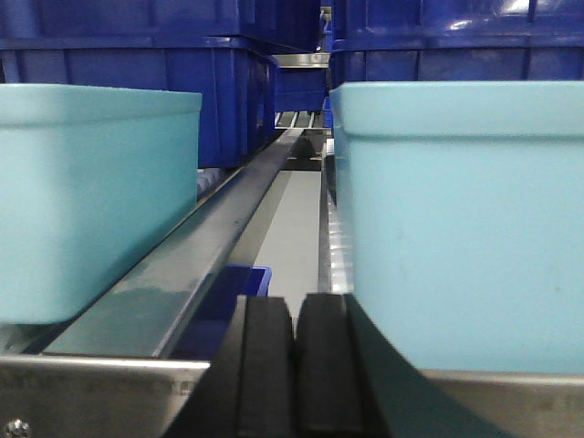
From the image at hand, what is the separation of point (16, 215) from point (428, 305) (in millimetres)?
195

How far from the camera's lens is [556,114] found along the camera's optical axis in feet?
0.57

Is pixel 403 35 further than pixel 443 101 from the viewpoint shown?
Yes

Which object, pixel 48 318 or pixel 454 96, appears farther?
pixel 48 318

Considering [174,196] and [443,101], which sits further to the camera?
[174,196]

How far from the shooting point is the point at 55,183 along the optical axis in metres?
0.22

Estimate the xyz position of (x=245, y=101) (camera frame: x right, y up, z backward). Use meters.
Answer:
(-0.064, 0.142, -0.624)

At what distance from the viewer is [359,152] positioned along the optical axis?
0.654 ft

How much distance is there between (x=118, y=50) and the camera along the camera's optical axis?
578 mm

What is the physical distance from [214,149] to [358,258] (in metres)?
0.42

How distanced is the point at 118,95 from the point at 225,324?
0.14 m

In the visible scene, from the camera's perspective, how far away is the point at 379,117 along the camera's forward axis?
0.19 meters

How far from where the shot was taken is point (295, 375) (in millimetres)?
86

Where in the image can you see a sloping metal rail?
(202,265)

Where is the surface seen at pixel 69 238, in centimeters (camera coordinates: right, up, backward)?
(-11.1, -1.7, -22.9)

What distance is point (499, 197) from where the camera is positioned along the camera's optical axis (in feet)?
0.61

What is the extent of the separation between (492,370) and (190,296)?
0.15 metres

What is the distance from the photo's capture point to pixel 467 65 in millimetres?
583
